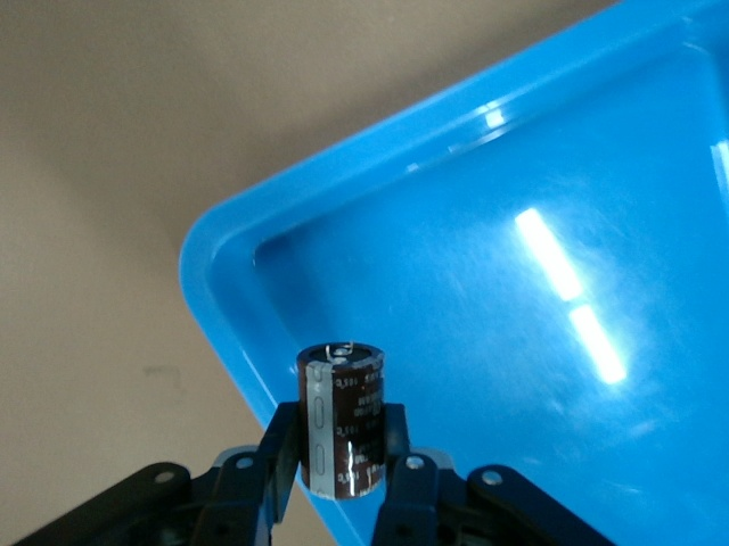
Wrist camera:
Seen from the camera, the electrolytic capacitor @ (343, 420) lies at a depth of 13.8 cm.
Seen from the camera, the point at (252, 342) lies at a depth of 20.5 cm.
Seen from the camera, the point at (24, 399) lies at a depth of 25.1 cm.
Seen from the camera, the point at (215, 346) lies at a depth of 19.8 cm.
